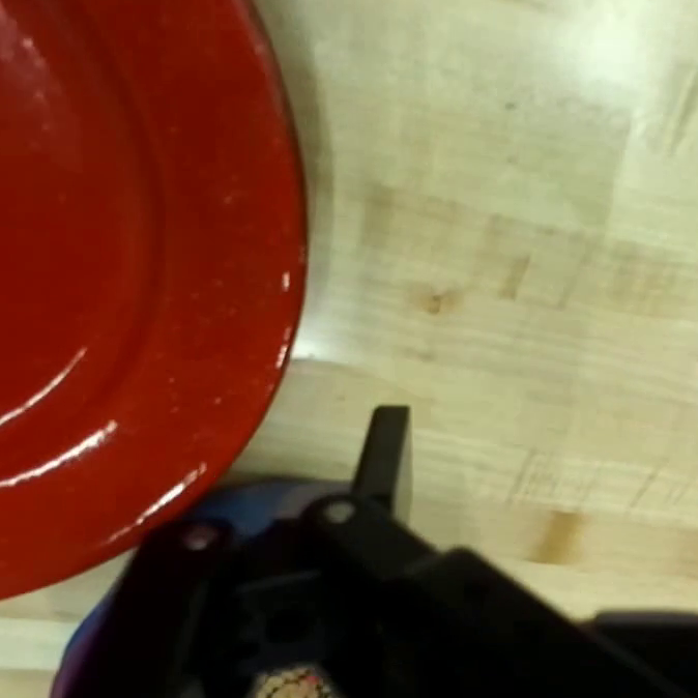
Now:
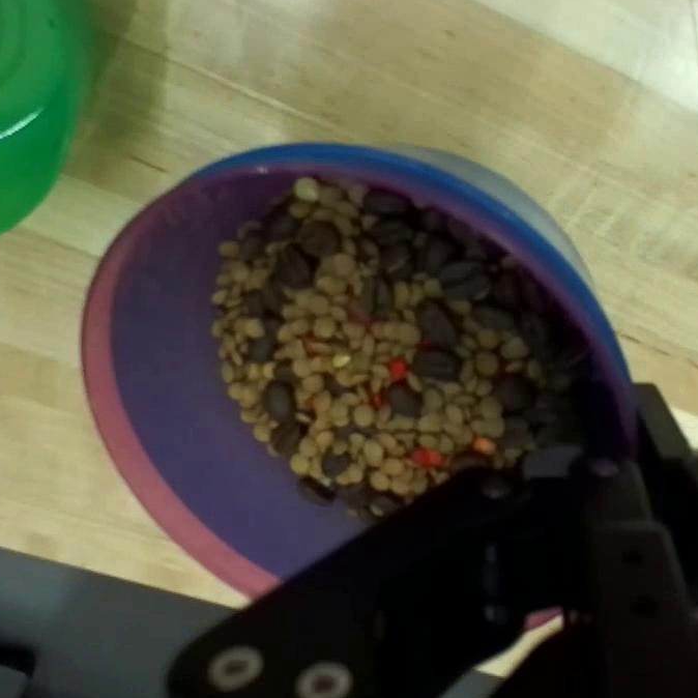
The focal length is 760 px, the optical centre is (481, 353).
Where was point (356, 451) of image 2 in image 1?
out of view
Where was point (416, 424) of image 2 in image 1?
out of view
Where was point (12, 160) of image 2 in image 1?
out of view
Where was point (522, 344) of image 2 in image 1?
out of view
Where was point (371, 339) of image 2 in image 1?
out of view
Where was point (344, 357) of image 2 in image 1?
out of view
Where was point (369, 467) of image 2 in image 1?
out of view
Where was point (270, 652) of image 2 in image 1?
on the gripper
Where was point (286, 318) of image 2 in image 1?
out of view
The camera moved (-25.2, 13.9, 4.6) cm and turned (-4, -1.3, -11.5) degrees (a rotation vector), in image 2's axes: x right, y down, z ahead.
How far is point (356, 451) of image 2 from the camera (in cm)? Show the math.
In image 1: out of view, so can't triangulate
Depth by eye ≈ 19.9 cm
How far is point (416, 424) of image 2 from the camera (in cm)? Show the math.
In image 1: out of view, so can't triangulate
Depth by eye ≈ 19.3 cm
